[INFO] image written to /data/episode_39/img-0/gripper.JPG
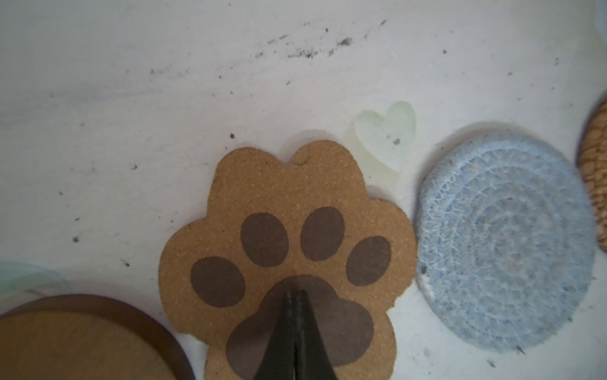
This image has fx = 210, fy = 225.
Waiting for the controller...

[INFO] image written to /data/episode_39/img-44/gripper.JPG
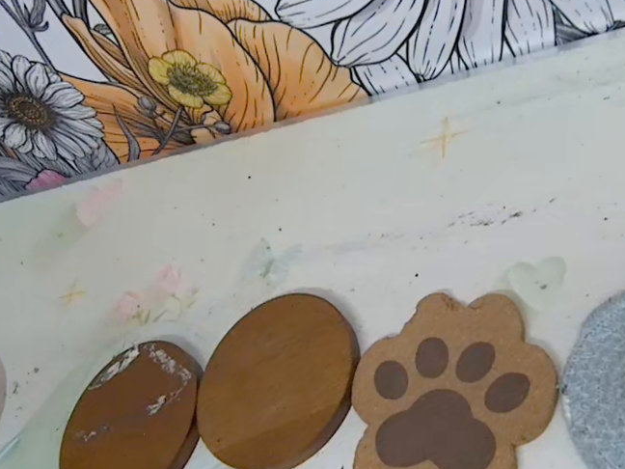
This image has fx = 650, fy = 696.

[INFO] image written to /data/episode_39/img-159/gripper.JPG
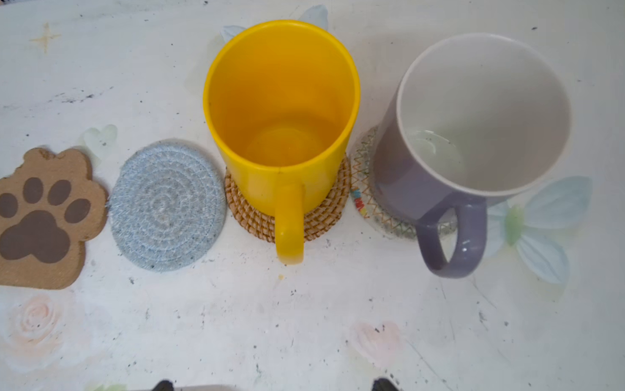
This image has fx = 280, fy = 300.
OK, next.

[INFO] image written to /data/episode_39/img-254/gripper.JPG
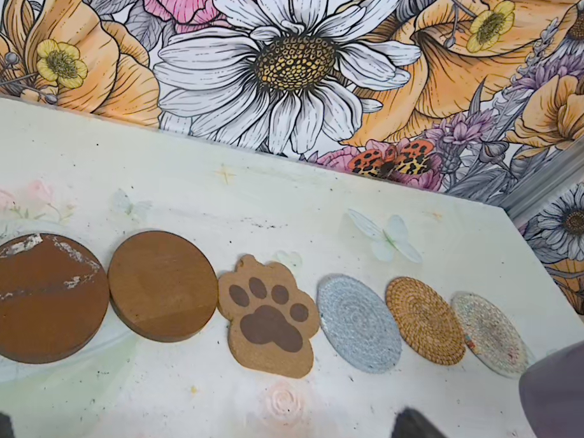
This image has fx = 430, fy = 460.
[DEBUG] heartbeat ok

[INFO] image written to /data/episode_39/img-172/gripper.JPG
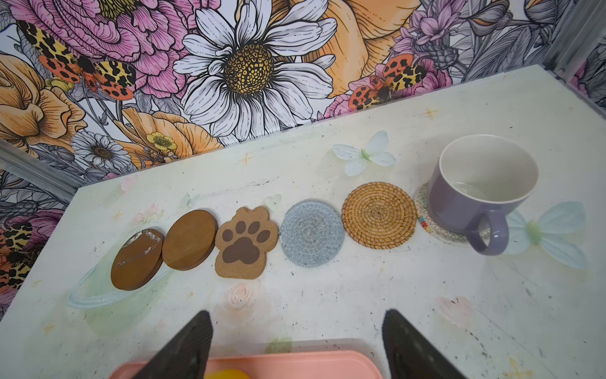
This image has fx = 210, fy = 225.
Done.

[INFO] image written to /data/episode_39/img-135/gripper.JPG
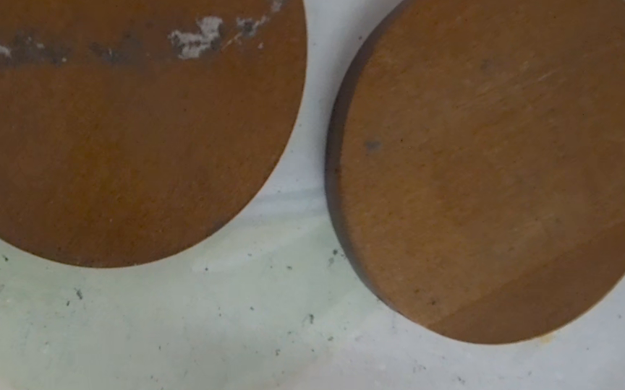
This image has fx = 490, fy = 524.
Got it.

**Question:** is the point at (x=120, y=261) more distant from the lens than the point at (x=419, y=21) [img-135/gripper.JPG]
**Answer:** No.

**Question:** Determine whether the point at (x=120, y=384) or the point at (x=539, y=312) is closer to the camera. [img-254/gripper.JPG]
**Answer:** The point at (x=120, y=384).

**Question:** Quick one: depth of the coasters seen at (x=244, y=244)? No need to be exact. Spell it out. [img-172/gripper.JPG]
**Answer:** Fourteen inches.

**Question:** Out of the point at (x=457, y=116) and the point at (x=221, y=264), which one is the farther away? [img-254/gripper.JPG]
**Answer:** The point at (x=457, y=116).

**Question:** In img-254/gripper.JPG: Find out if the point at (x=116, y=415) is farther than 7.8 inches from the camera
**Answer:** Yes.

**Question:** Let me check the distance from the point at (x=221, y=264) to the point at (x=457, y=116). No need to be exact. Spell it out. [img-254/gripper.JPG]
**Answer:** Eighteen inches.

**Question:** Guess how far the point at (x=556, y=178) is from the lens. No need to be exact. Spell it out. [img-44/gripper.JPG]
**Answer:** Fifteen inches.

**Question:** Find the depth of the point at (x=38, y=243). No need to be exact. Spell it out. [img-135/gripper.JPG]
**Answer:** Five inches.

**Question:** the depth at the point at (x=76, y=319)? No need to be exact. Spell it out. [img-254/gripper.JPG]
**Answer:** Thirteen inches.

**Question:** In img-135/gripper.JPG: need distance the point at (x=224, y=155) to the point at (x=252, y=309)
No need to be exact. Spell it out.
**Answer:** Two inches.

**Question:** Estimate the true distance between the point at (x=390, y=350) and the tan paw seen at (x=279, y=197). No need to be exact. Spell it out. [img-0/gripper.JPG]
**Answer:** Three inches.

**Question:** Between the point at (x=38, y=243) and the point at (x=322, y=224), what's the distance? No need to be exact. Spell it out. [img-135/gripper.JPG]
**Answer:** Three inches.

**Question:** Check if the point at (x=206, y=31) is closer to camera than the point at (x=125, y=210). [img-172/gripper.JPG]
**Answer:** Yes.

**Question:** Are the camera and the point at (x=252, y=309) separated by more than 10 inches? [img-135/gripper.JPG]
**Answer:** No.

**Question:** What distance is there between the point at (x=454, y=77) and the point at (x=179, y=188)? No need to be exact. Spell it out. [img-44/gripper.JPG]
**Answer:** Ten inches.

